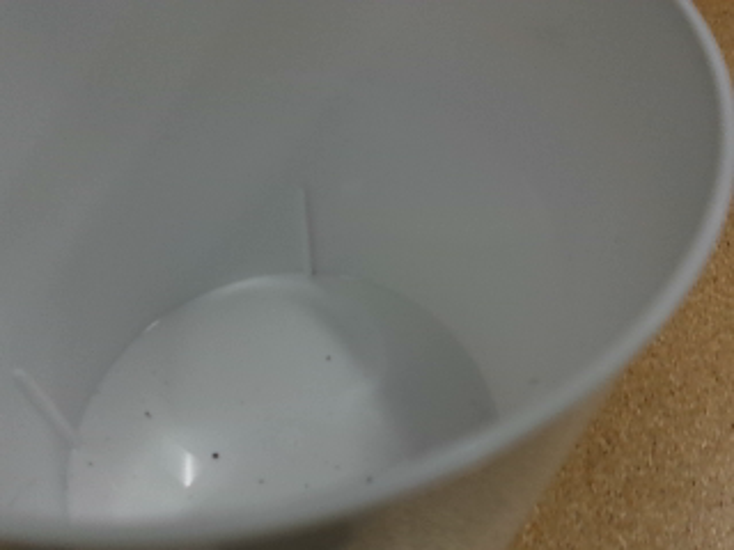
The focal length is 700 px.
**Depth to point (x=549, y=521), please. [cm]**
Around 21.0cm.

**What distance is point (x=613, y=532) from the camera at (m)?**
Around 0.209m.

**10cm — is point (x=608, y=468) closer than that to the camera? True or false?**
False.

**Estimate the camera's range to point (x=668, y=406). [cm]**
Around 23.8cm.

